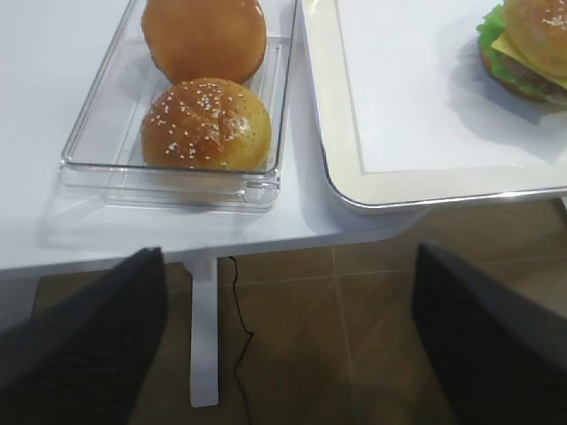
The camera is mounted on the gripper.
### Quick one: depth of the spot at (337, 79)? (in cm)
About 35.8 cm.

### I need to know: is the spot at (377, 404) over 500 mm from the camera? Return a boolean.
True

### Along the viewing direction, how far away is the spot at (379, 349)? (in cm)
103.5 cm from the camera.

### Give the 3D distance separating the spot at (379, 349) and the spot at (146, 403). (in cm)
Just about 55.6 cm.

